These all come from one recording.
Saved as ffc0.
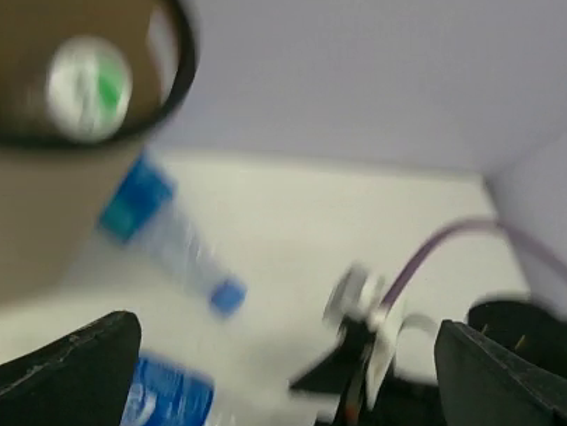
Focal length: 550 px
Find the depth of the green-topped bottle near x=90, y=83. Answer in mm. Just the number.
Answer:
236
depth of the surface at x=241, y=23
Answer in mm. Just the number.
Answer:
462
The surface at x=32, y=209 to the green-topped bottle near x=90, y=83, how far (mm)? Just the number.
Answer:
86
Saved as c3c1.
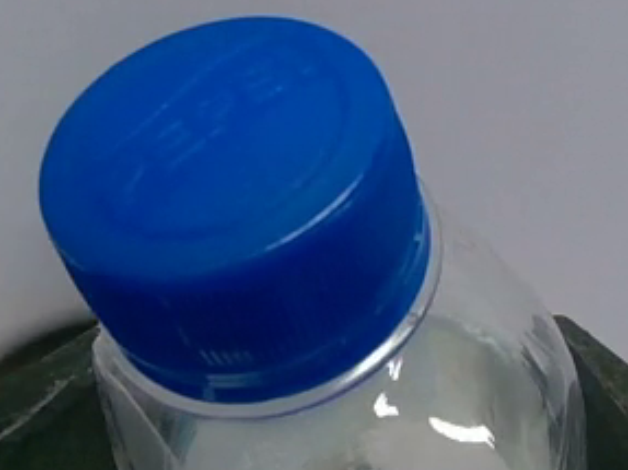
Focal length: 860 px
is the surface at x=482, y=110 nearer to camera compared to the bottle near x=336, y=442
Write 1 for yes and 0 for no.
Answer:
0
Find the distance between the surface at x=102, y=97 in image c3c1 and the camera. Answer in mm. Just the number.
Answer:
92
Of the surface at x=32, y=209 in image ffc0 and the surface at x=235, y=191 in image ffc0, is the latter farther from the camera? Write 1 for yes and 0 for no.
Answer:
1
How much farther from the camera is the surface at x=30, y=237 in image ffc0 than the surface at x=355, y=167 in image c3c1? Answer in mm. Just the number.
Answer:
236
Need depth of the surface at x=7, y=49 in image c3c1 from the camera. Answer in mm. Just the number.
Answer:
348
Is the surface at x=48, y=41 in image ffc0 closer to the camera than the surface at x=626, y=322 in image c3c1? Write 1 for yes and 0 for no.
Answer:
1
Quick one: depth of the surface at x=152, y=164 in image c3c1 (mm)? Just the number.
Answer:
85
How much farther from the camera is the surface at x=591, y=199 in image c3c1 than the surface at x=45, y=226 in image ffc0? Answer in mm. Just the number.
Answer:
112
